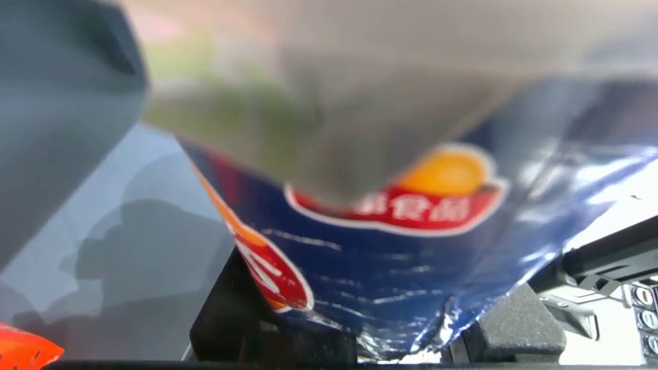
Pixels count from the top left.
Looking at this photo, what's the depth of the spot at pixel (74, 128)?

I'd say 255 mm.

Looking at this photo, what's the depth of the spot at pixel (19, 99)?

I'd say 255 mm.

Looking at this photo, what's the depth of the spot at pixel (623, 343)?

I'd say 619 mm.

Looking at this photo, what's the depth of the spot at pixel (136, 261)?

I'd say 220 mm.

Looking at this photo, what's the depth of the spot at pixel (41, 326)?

I'd say 191 mm.

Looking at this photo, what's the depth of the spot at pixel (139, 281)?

I'd say 215 mm.

